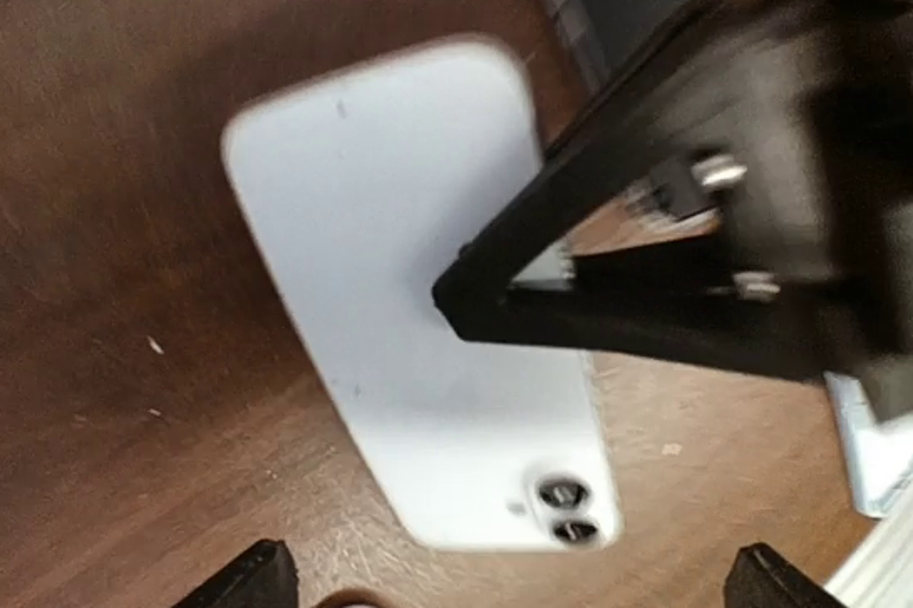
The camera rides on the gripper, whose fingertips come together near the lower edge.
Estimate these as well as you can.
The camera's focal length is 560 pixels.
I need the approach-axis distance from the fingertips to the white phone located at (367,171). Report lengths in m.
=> ~0.050 m.
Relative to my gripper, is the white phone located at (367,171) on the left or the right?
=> Left.
